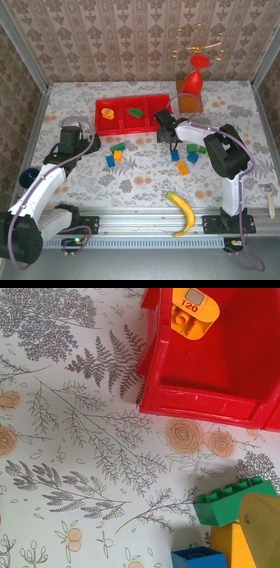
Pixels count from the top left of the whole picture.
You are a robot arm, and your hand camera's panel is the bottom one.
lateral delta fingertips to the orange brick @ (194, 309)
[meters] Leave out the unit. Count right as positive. 0.083
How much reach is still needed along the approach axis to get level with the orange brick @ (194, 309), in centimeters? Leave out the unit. 21.3
